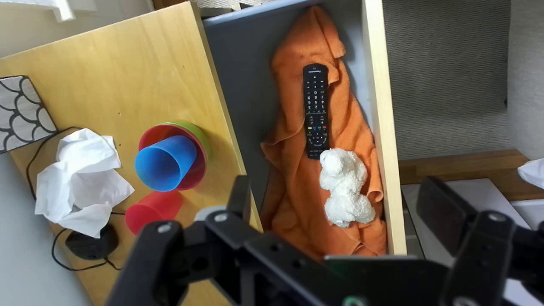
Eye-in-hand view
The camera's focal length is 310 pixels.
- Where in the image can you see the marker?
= marker not found
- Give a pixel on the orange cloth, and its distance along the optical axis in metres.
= (x=293, y=186), 0.760 metres
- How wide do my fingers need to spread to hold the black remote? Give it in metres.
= 0.051
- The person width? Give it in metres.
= not visible
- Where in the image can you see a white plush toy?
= (x=345, y=186)
